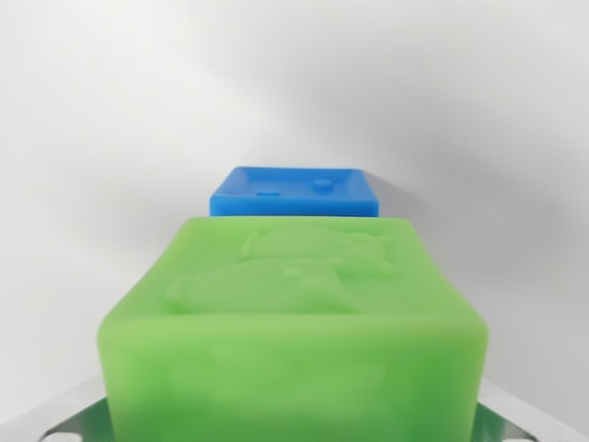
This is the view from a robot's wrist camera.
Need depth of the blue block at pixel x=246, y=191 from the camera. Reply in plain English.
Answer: Roughly 16.1 centimetres.
